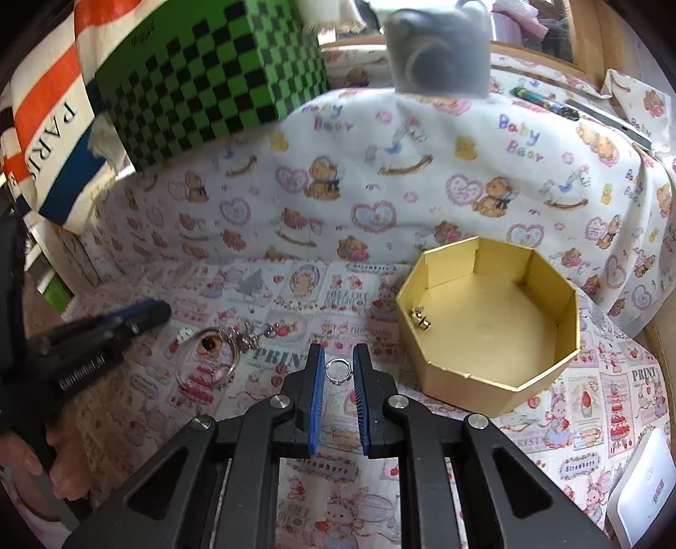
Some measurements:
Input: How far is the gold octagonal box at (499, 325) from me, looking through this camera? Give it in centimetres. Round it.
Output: The gold octagonal box at (499, 325) is at a depth of 16 centimetres.
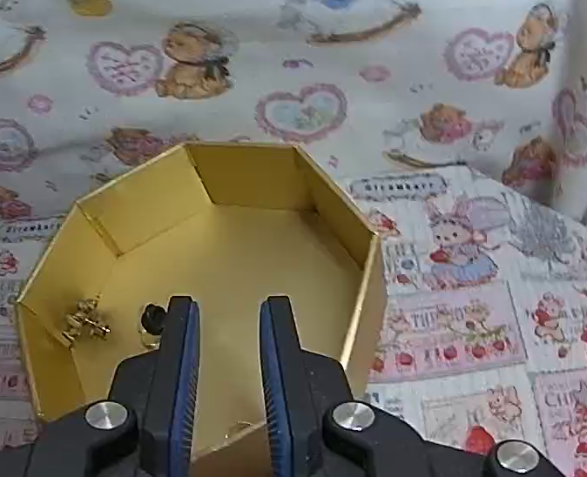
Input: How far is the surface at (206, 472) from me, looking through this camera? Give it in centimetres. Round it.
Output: The surface at (206, 472) is at a depth of 14 centimetres.
